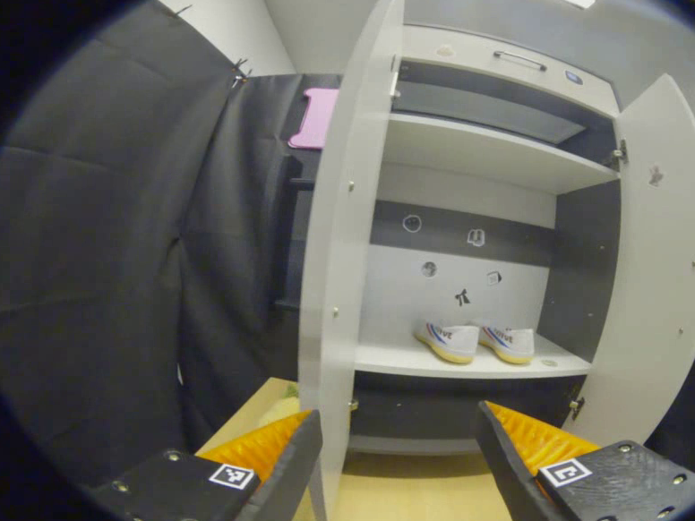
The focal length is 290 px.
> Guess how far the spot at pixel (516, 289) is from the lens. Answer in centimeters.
70 cm
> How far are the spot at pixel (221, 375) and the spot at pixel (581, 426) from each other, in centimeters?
119 cm
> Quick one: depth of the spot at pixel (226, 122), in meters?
0.99 m
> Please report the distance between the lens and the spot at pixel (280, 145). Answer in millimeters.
989 mm
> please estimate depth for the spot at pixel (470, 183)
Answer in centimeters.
69 cm
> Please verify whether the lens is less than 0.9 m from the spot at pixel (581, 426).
Yep
